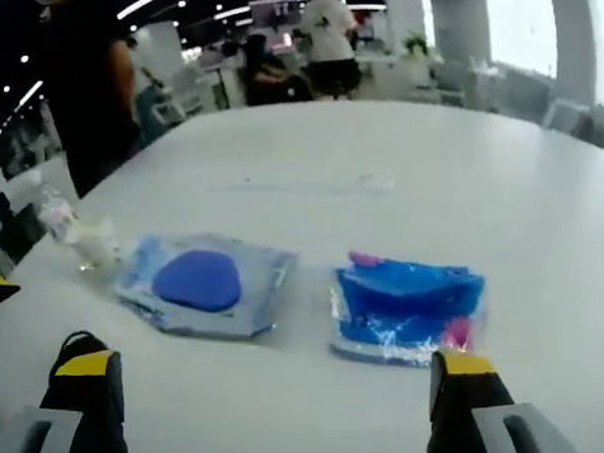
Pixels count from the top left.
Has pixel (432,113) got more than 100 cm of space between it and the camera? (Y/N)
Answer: N
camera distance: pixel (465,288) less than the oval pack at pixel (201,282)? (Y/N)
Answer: Y
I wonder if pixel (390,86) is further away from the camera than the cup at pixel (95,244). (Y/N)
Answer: Y
